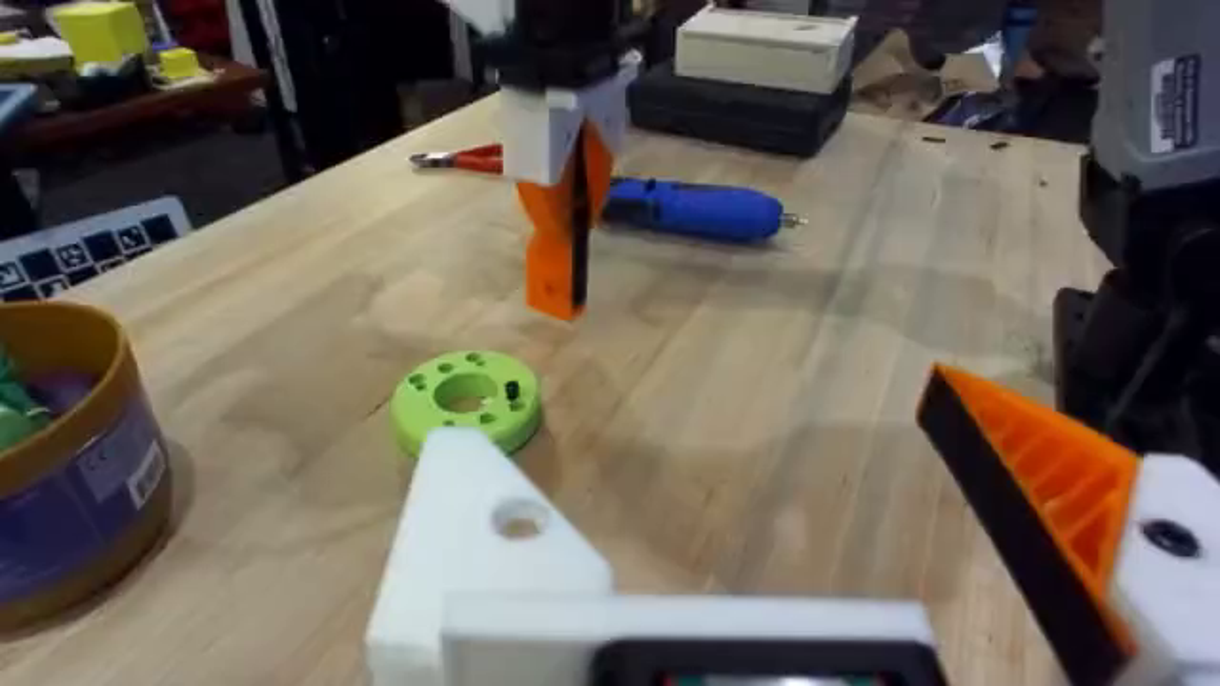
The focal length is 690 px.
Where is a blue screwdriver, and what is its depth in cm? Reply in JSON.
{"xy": [717, 212], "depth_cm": 59.4}
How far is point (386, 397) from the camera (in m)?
0.446
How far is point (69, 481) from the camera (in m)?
0.291
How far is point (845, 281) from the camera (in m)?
0.563
